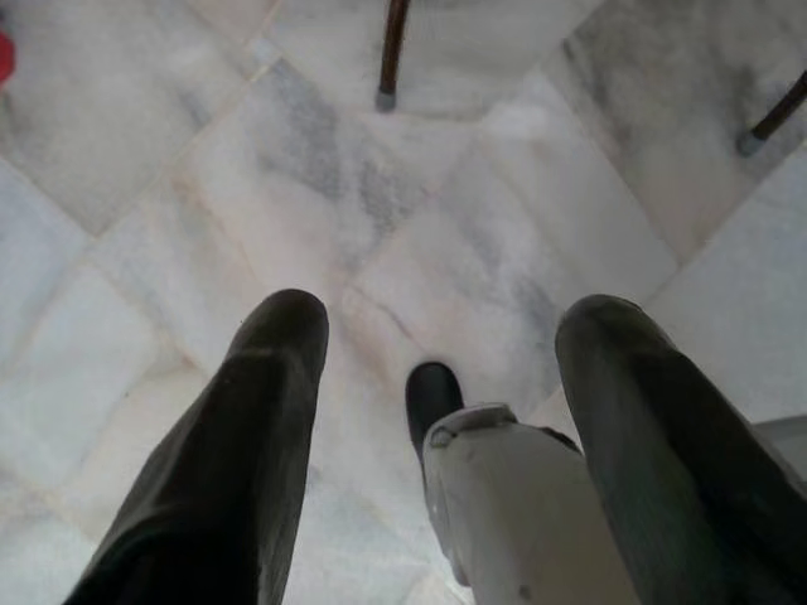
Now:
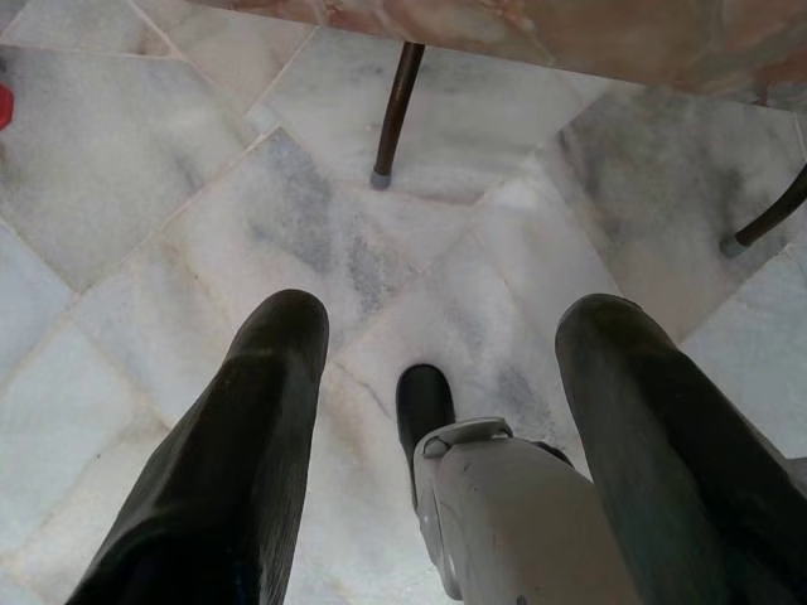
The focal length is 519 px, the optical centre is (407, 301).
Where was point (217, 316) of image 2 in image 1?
[232, 250]
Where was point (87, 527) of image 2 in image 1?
[122, 464]
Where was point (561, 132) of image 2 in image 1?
[566, 42]
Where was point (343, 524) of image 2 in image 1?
[372, 447]
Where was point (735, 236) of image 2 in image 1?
[751, 132]
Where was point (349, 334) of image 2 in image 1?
[365, 258]
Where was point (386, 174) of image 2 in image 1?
[391, 96]
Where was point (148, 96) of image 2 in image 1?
[147, 35]
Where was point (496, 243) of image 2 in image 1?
[506, 158]
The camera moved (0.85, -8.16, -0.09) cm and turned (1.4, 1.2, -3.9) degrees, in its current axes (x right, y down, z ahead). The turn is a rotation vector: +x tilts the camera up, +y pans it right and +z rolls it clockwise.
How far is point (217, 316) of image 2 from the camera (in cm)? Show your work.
In image 1: (232, 250)
Lens distortion: small
Without the rotation = (232, 250) rotated by (-1.4, -1.2, 3.9) degrees = (224, 250)
Parallax in y = 250 - 316 = -66 px
Pixels from centre = 250 - 301 = -51 px
Depth = (focal length × move down - pixels from centre × move ahead) / parallax = (519 × (-8.16) - (-51) × (-0.09)) / (-66) = (-4235.04 - 4.59) / (-66) = -4239.63 / (-66) = 64.2 cm
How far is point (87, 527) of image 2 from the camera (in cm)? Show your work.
In image 1: (122, 464)
Lens distortion: small
Without the rotation = (122, 464) rotated by (-1.4, -1.2, 3.9) degrees = (94, 460)
Parallax in y = 460 - 527 = -67 px
Pixels from centre = 460 - 301 = 159 px
Depth = (focal length × move down - pixels from centre × move ahead) / parallax = (519 × (-8.16) - 159 × (-0.09)) / (-67) = (-4235.04 - (-14.31)) / (-67) = -4220.73 / (-67) = 63.0 cm
